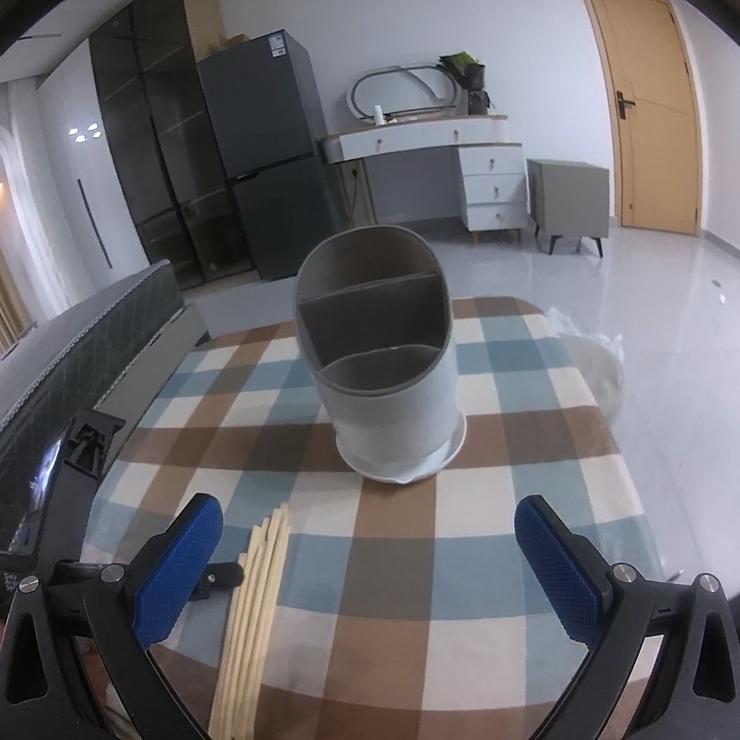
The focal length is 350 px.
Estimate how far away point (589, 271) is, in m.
1.28
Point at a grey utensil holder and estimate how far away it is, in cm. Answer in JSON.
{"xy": [372, 296], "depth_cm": 24.1}
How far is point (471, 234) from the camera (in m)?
1.85
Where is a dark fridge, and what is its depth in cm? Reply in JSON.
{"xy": [268, 171], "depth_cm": 142.7}
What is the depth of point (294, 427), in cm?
36.0
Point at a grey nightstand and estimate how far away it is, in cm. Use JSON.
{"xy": [568, 193], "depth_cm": 123.4}
